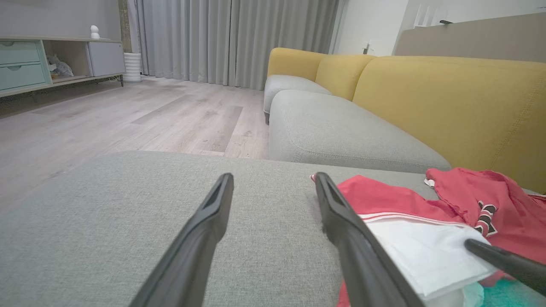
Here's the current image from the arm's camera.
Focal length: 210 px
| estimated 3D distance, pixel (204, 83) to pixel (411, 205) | 11.9ft |
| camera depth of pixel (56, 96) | 5.8ft |
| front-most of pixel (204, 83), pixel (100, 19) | Pixel (100, 19) |
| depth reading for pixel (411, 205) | 0.9ft |
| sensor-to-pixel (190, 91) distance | 8.8ft |
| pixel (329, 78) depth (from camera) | 6.9ft |
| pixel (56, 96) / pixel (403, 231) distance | 8.8ft |
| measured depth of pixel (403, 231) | 0.7ft |
